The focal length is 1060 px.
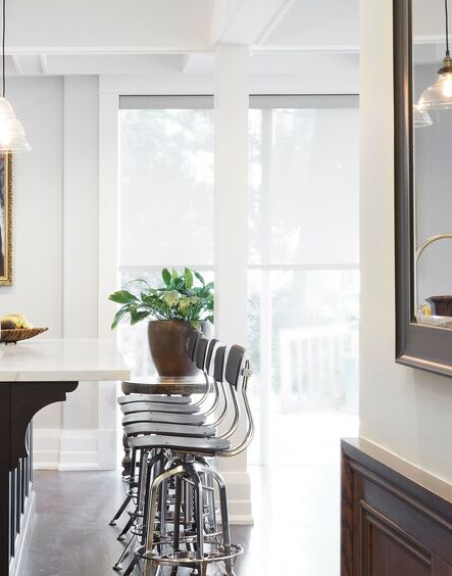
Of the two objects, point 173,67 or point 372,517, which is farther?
point 173,67

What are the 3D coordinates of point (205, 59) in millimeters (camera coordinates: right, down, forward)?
(-135, -1451, 6860)

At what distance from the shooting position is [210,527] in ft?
16.6

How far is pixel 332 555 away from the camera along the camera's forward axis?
4928 millimetres

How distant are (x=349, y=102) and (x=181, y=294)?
208 cm

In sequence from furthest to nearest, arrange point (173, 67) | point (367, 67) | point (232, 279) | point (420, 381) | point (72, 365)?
point (173, 67) → point (232, 279) → point (72, 365) → point (367, 67) → point (420, 381)

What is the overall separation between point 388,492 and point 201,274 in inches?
225

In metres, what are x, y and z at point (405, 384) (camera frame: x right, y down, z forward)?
(0.29, 0.16, 1.77)

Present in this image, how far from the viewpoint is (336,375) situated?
7.62 m

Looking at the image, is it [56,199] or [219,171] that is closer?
[219,171]

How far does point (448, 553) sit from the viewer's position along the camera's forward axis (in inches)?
59.3

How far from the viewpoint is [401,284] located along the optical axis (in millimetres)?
1767

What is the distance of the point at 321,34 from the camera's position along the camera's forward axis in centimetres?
591

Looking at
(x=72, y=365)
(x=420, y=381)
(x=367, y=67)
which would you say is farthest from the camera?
(x=72, y=365)

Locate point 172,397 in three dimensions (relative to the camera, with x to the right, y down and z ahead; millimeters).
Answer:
(-269, 557, 5384)

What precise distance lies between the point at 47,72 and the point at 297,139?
1.82 m

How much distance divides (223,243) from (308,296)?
2.05 m

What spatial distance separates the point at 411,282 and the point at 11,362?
2749mm

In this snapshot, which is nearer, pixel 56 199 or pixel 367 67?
pixel 367 67

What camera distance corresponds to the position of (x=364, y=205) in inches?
80.5

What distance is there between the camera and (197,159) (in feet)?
24.6

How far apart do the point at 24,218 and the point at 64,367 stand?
3.62m

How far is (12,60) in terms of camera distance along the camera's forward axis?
22.1ft
